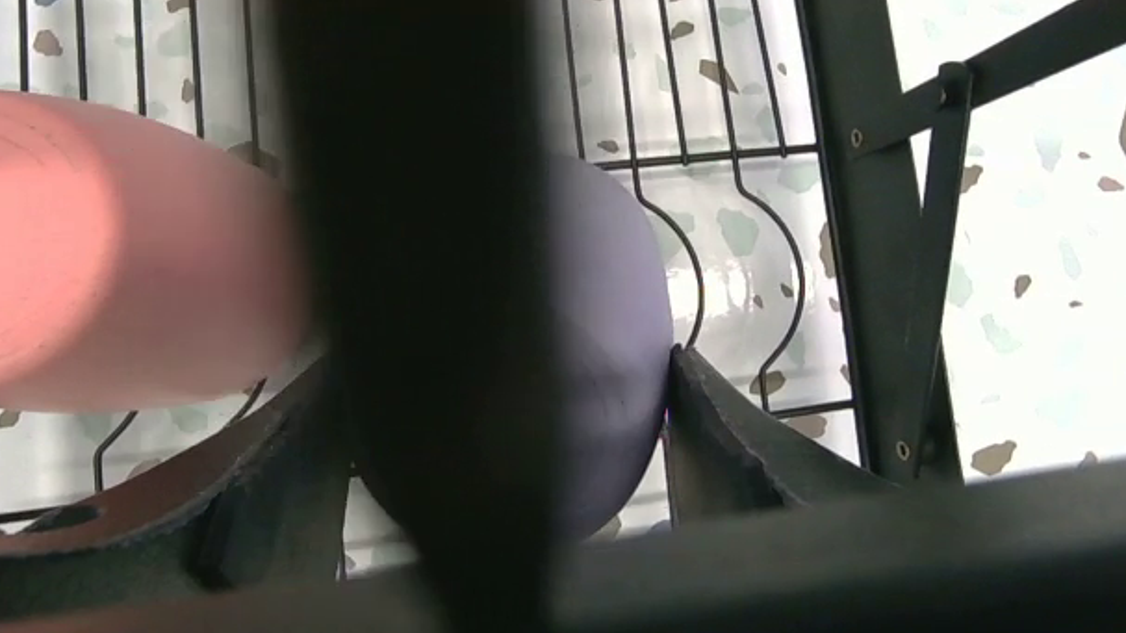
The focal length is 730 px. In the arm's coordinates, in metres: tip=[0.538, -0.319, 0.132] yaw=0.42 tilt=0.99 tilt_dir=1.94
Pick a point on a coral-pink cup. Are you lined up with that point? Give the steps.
Coral-pink cup: pixel (130, 264)
Where the gripper would land, going straight down: (521, 362)
Error right in the image ≈ -0.071 m
Error up in the image ≈ 0.017 m
Image right, in the arm's axes = (cos(yaw), sin(yaw)) = (cos(0.42), sin(0.42)) = (0.913, 0.408)
Image up, in the arm's axes = (-sin(yaw), cos(yaw)) = (-0.408, 0.913)
Move = error right × image right + error up × image up = -0.071 × (0.913, 0.408) + 0.017 × (-0.408, 0.913) = (-0.072, -0.013) m
Goal = tip + move = (0.538, -0.319) + (-0.072, -0.013) = (0.466, -0.332) m
Length of the move = √((-0.072)² + (-0.013)²) = 0.073 m
Lined up (within 0.02 m)? 0.073 ≥ 0.02, so no
